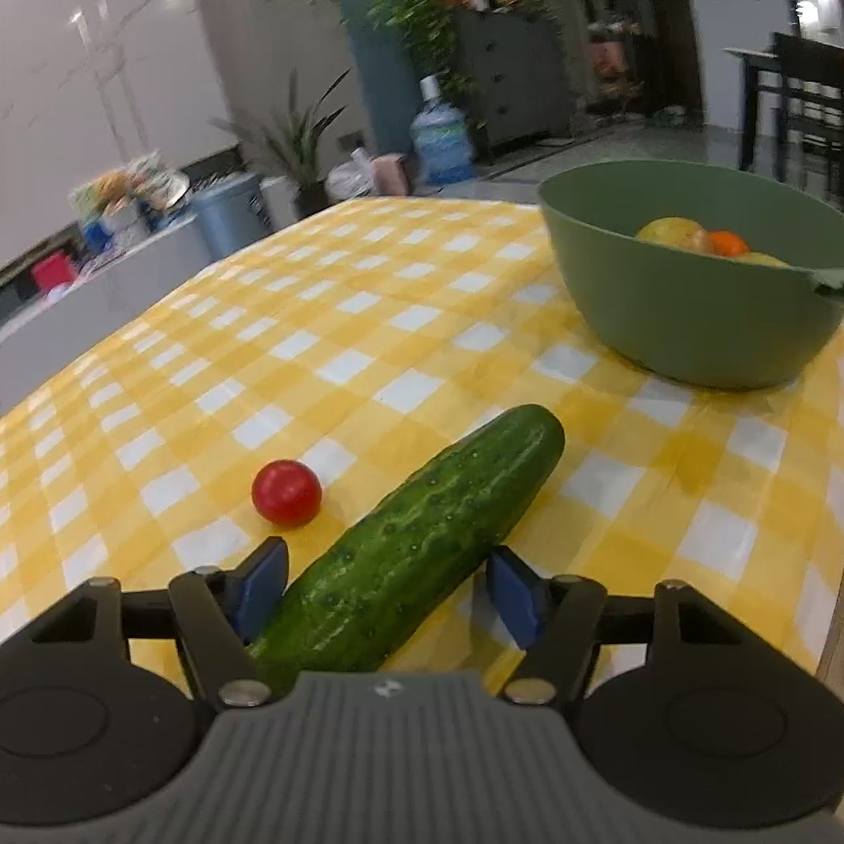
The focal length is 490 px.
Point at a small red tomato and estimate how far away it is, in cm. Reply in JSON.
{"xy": [287, 492], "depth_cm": 19.7}
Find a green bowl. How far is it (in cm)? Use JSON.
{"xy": [689, 325], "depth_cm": 17.7}
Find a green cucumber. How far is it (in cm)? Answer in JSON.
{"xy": [429, 520], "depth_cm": 14.0}
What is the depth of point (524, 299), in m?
0.309
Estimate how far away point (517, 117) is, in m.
2.437
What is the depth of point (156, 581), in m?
0.194
